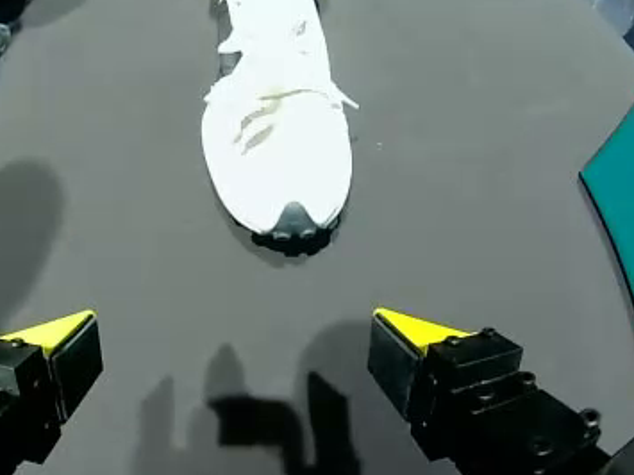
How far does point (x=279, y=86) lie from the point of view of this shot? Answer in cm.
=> 21.5
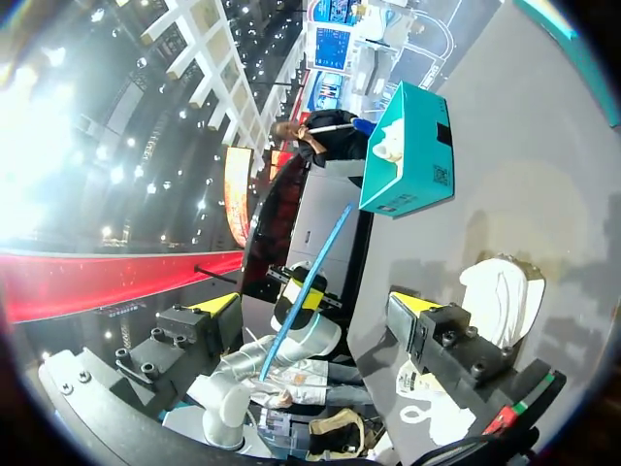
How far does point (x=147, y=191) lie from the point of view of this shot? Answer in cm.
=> 418.1
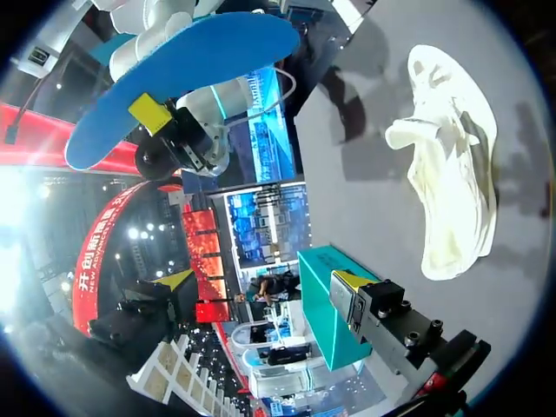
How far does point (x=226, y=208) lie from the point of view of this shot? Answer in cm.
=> 635.2
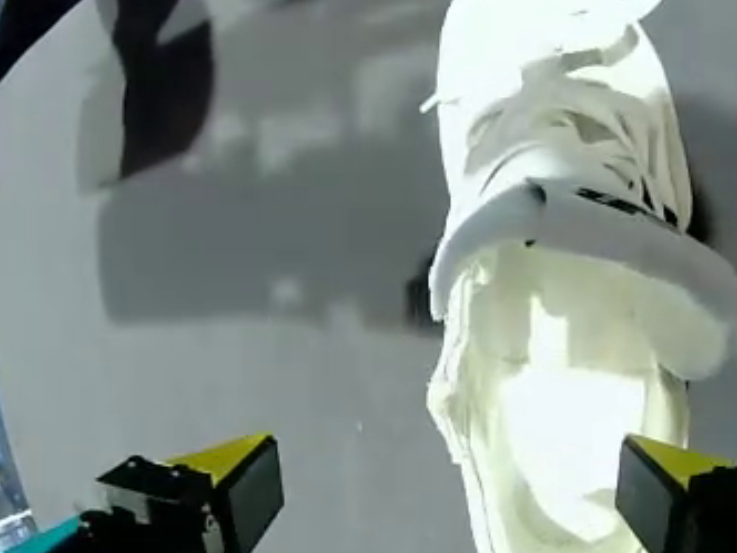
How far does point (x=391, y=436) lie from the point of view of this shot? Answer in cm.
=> 26.1
